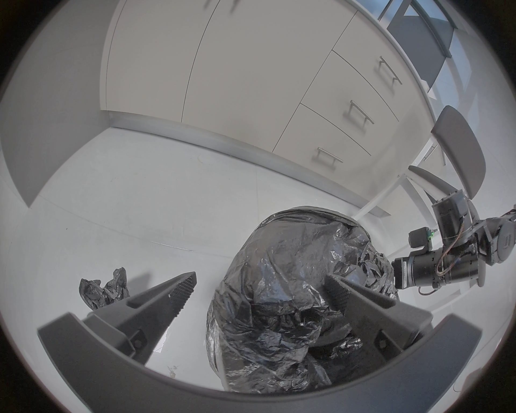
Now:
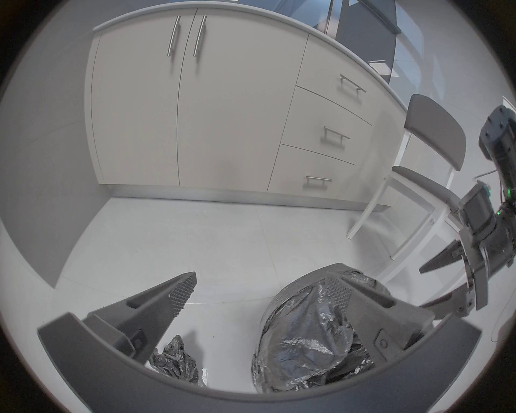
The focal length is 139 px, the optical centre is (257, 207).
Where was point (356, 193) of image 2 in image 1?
[362, 187]
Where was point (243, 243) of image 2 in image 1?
[232, 196]
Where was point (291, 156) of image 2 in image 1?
[308, 121]
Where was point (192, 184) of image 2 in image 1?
[194, 123]
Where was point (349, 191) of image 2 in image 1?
[357, 181]
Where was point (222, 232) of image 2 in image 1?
[213, 180]
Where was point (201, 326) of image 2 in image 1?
[158, 270]
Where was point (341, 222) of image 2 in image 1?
[339, 211]
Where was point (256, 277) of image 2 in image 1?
[236, 234]
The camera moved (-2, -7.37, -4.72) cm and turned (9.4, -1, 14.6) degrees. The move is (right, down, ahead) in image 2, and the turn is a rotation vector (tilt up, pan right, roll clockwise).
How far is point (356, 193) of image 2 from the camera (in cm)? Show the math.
Match in image 1: (362, 187)
Lens distortion: too large to triangulate
Depth by eye ≈ 75.9 cm
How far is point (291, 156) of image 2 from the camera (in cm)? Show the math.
Match in image 1: (308, 121)
Lens distortion: too large to triangulate
Depth by eye ≈ 54.5 cm
